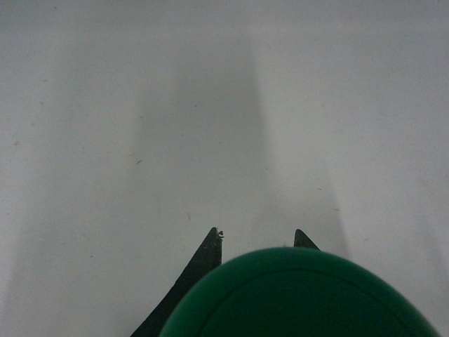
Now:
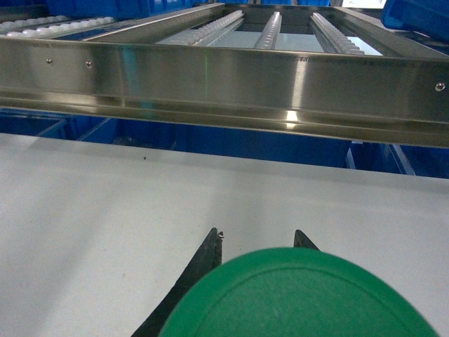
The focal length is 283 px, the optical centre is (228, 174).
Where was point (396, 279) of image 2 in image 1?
out of view
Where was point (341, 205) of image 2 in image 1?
[349, 26]
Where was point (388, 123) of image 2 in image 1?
out of view
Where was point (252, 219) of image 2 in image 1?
[160, 83]
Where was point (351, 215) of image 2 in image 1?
[373, 43]
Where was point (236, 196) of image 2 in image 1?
[119, 38]
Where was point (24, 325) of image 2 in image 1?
out of view
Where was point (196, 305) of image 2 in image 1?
on the gripper
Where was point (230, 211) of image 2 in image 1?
[107, 73]
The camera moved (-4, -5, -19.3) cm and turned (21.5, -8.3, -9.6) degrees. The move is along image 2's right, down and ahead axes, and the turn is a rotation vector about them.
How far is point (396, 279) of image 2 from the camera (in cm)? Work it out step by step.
In image 1: out of view, so can't triangulate
Depth by eye ~ 30.1 cm
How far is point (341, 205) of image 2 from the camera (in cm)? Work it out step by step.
In image 1: (349, 26)
Lens distortion: small
Without the rotation = (349, 26) rotated by (-21.5, 8.3, 9.6) degrees = (400, 161)
Disparity in x = 400 - 341 = 59 px
Pixels from centre = 400 - 228 = 172 px
Depth = (focal length * move right - pixels from centre * move ahead) / disparity = (283 * (-4) - 172 * (-19.3)) / 59 = (-1132 - (-3319.6)) / 59 = 2187.6 / 59 = 37.1 cm
